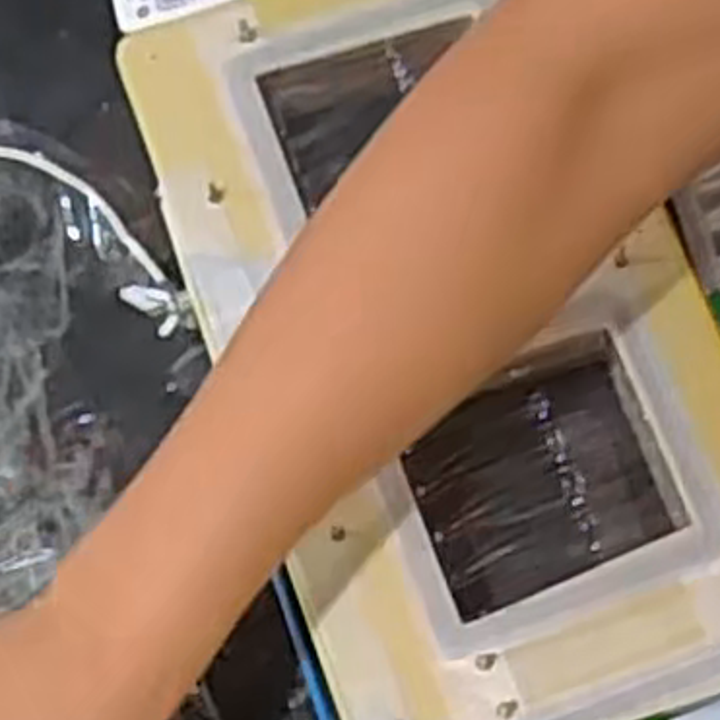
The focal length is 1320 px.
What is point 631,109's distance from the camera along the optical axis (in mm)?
349

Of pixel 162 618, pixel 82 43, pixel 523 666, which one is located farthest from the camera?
pixel 82 43

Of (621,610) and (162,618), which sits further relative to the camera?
(621,610)

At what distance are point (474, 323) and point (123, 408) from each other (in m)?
0.19

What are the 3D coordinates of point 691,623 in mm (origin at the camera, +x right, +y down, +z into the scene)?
(111, 88, 427)

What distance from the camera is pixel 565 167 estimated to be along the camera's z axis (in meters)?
0.36

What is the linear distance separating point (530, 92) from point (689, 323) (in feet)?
0.47

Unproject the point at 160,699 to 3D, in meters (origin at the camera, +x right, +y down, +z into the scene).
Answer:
(-0.056, 0.096, 0.374)

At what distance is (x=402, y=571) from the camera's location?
445mm

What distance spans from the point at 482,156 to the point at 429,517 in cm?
14.9

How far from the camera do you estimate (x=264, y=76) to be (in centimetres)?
51.6

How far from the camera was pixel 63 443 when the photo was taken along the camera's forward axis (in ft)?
1.69

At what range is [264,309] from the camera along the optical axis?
381 mm

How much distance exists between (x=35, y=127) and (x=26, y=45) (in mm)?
42

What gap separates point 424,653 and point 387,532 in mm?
43

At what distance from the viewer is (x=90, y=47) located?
577 mm

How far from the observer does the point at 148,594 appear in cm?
37.8

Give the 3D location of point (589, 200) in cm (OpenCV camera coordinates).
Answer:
(6.3, -4.4, 36.6)

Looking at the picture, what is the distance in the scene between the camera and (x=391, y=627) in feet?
1.44

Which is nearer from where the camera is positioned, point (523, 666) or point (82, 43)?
point (523, 666)

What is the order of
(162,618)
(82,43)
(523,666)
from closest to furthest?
(162,618) → (523,666) → (82,43)

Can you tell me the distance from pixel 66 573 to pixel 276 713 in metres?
0.12

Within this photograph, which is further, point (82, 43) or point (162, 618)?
point (82, 43)
